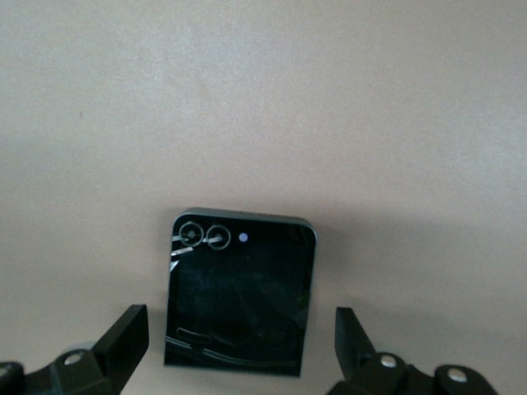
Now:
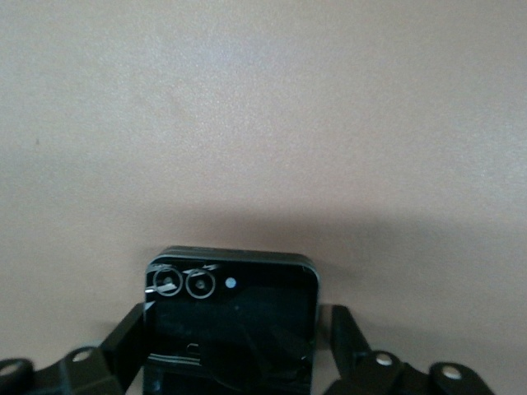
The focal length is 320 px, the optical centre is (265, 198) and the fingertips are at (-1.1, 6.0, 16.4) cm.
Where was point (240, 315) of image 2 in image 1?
[253, 264]
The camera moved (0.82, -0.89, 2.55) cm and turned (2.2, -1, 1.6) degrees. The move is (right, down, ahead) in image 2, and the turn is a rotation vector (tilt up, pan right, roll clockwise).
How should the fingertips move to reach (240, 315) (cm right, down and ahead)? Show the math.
Same point in image 1: (253, 264)
Lens distortion: small
Without the rotation = (253, 264) rotated by (-2.2, 1, -1.6) degrees = (261, 277)
Parallax in y = 277 - 315 = -38 px
Pixels from centre = 277 - 198 = 79 px
Depth = (focal length * move down - pixels from centre * move ahead) / parallax = (320 * (-0.89) - 79 * 2.55) / (-38) = (-284.8 - 201.45) / (-38) = -486.25 / (-38) = 12.8 cm
Right of the camera = (x - centre x) * depth / focal length = (240 - 265) * 12.8 / 320 = -1.0 cm
Down from the camera = (y - centre y) * depth / focal length = (315 - 198) * 12.8 / 320 = 4.7 cm
Offset = (right, down, depth) - fingertips = (-1.0, 4.7, 12.8) - (-1.1, 6.0, 16.4) = (0.1, -1.3, -3.6) cm
Between the fingers? maybe
